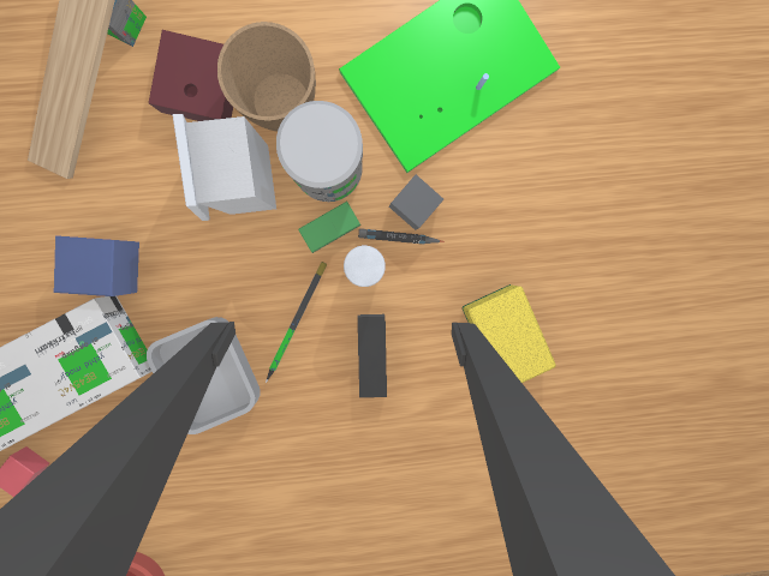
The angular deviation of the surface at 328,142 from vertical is 90 deg.
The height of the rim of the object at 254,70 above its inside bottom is 81 mm.
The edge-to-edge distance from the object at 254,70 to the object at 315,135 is 5 mm.
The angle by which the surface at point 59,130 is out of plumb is 73 deg.
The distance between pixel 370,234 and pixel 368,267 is 75 mm.
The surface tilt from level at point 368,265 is 0 deg.
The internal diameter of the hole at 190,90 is 14 mm.
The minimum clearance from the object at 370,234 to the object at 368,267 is 9 mm.
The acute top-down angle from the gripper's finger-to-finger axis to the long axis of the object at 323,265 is 64 deg.
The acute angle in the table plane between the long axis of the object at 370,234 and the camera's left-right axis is 6 deg.
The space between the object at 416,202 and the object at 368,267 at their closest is 46 mm.
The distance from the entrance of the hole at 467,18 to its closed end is 8 mm.
